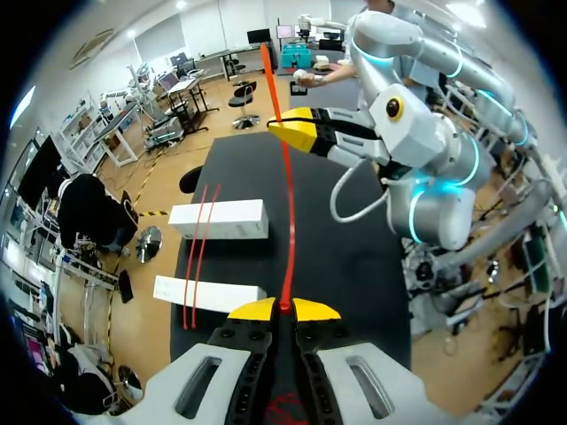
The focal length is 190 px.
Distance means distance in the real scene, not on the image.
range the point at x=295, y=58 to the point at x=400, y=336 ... 209.8 centimetres
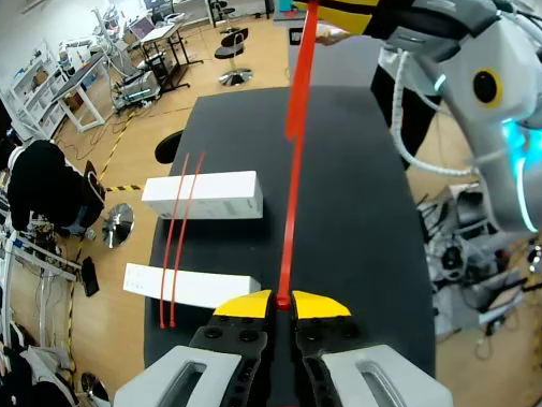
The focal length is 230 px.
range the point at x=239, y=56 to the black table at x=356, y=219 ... 281.2 centimetres
